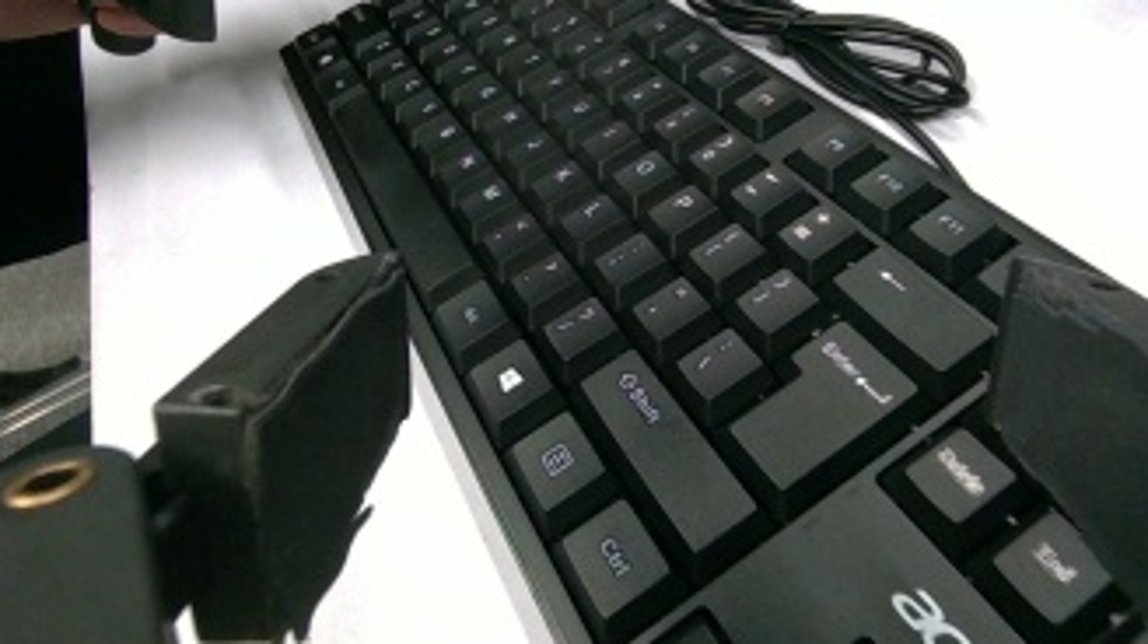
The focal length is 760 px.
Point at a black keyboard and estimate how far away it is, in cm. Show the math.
Pixel: (708, 278)
Edge pixels: (467, 456), (997, 210)
Apparent size = sqrt((997 - 467)**2 + (456 - 210)**2) = 584 px
Actual size ~ 12.8 cm
Depth = focal length * actual size / apparent size = 760 * 12.8 / 584 = 16.7 cm
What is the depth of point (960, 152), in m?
0.21
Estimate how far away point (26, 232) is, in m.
1.15
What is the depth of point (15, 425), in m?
1.13
